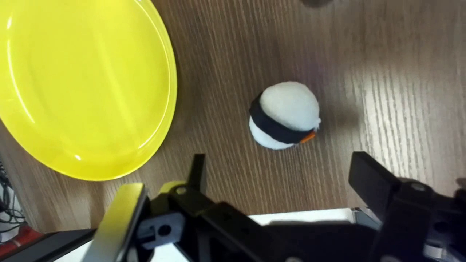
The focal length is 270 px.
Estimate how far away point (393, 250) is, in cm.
7.5
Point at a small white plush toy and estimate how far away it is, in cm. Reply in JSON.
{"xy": [284, 110], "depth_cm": 17.3}
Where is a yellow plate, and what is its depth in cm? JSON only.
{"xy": [88, 68], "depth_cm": 23.7}
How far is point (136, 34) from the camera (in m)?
0.218
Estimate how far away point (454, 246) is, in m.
0.116
